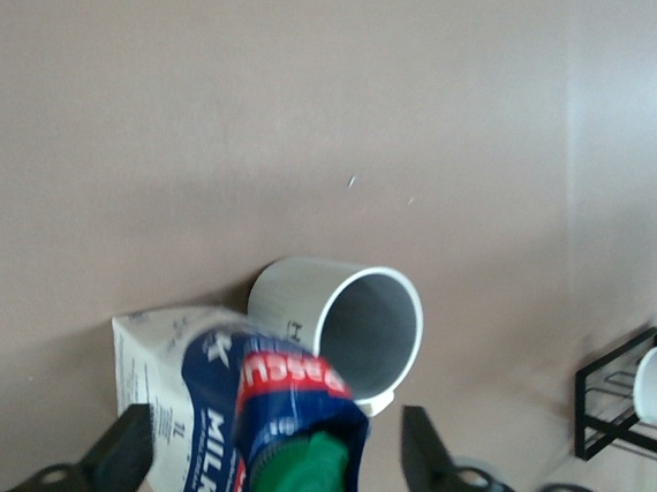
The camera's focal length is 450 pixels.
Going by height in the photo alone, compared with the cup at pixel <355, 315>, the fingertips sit lower.
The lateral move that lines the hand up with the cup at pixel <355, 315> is 47 millimeters right.
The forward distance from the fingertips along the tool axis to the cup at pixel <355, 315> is 163 millimeters.
